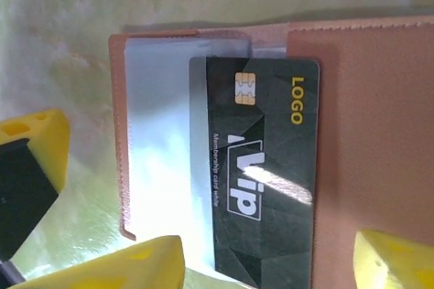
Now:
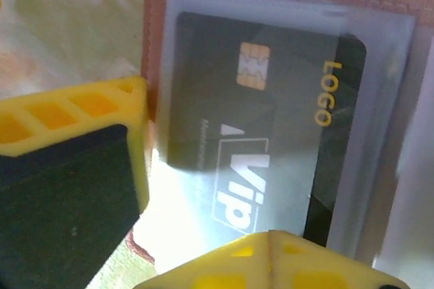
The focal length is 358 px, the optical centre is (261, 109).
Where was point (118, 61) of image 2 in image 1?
[100, 103]
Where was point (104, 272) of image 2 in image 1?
hidden
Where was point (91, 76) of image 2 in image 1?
[85, 115]
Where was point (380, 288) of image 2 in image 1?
on the gripper
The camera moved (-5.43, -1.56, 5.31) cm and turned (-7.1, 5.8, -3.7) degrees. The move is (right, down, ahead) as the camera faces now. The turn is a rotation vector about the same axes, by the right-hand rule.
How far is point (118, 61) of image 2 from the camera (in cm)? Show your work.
Match in image 1: (100, 103)
Lens distortion: small
Corrected for the turn = (100, 103) rotated by (7.1, -5.8, 3.7) degrees = (54, 44)
Disparity in x = 54 - 118 = -64 px
Pixels from centre = 54 - 261 = -207 px
Depth = (focal length * move right - pixels from centre * move ahead) / disparity = (358 * (-5.43) - (-207) * 5.31) / (-64) = (-1943.94 - (-1099.17)) / (-64) = -844.77 / (-64) = 13.2 cm
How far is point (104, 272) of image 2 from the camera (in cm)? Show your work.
Match in image 1: hidden, so can't triangulate
Depth: about 15.8 cm
